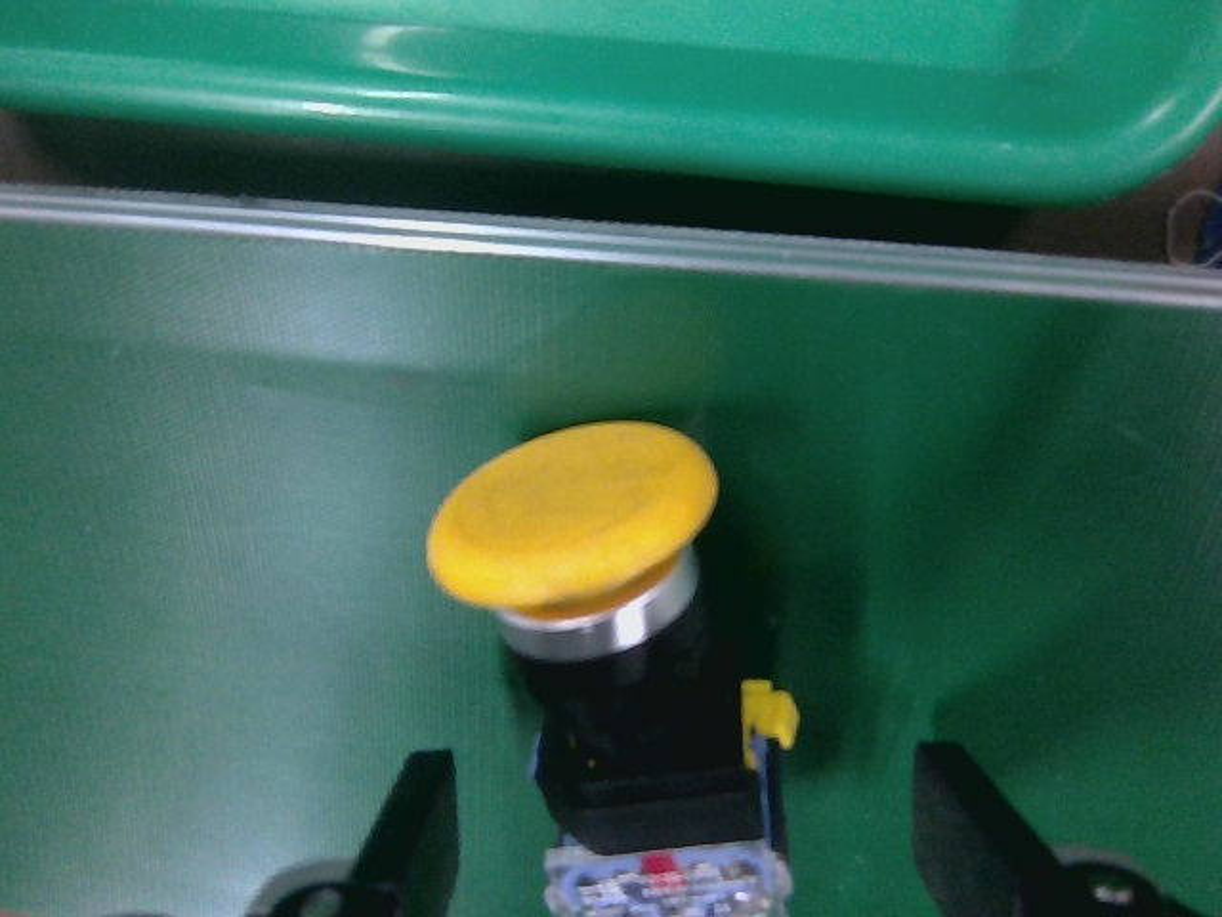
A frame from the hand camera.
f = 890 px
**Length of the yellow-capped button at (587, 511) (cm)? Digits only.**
4.1

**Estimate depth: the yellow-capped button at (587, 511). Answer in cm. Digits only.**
11.9

